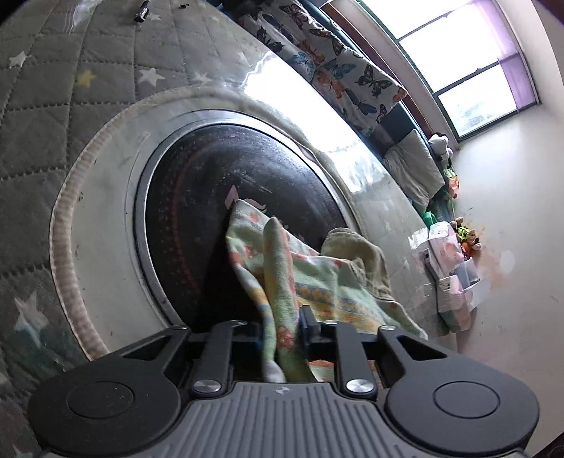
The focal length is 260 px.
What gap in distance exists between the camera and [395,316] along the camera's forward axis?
27.0 centimetres

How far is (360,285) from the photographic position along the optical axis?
0.226 metres

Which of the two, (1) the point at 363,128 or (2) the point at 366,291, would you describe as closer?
(2) the point at 366,291

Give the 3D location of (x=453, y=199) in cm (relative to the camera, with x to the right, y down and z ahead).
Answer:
(168.5, -48.2, 218.6)

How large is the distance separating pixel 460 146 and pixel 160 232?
334.2cm

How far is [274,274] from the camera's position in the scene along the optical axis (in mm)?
153

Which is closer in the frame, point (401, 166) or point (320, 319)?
point (320, 319)

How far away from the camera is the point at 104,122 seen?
0.133 meters

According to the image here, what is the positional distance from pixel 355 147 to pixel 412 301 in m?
0.286

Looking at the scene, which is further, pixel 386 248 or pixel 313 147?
pixel 386 248

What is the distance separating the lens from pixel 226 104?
0.231 meters

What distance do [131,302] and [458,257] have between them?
71.9cm

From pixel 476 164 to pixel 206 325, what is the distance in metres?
3.032

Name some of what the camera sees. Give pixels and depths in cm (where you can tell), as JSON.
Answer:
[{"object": "pale green patterned cloth", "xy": [310, 278], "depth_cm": 19.1}, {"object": "quilted grey star-print cover", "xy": [53, 81]}, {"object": "dark round cooktop", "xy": [219, 197], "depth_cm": 18.9}]

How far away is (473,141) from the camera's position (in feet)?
7.504

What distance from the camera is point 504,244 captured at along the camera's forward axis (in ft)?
5.191

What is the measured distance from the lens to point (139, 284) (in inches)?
5.05

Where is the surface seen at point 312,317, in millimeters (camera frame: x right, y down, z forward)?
(14, 35, 128)
